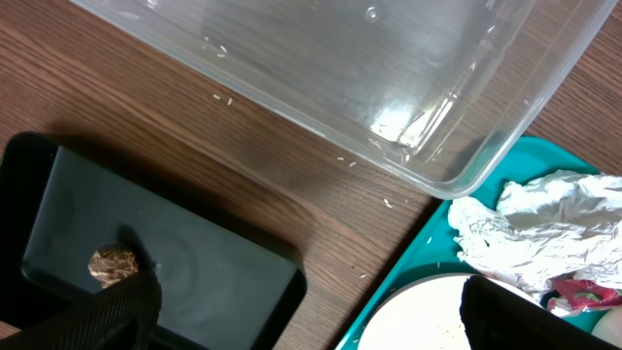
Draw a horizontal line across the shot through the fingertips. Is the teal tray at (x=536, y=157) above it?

Yes.

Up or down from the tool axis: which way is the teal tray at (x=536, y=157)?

It's down in the gripper's frame.

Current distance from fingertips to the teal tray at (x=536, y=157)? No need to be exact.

Something like 26 centimetres.

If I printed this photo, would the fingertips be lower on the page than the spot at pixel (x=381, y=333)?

No.

